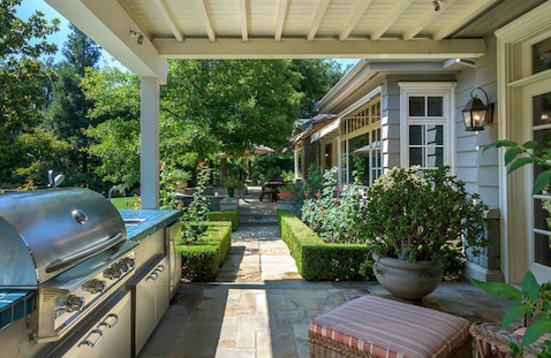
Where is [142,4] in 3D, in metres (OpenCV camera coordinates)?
(-1.28, -1.68, 3.49)

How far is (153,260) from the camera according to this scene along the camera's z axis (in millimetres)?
3036

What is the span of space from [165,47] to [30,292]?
12.5ft

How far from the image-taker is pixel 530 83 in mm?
4163

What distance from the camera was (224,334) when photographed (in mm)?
3153

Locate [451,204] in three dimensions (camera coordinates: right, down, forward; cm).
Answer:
(170, 25, 376)

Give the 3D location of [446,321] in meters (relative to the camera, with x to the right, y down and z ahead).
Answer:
(1.06, 0.89, 2.40)

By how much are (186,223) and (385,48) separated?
358cm

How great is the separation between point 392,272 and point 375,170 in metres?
3.37

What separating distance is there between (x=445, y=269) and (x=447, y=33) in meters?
2.85

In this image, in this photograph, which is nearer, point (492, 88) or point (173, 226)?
point (173, 226)

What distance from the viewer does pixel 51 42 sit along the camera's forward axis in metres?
13.3

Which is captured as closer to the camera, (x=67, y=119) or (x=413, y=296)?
(x=413, y=296)

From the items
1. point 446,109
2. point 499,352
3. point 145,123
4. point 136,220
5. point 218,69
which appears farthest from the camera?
point 218,69

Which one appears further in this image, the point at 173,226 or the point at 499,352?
the point at 173,226

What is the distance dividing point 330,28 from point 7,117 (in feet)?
33.4

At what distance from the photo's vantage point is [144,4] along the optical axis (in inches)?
138

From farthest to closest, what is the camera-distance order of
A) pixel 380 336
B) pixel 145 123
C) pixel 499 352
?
pixel 145 123, pixel 380 336, pixel 499 352

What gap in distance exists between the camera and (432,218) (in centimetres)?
375

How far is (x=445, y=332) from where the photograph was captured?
7.48 feet

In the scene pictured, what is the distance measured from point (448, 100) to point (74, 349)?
5862mm

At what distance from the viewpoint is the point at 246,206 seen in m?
12.3

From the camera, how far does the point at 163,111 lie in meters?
8.07
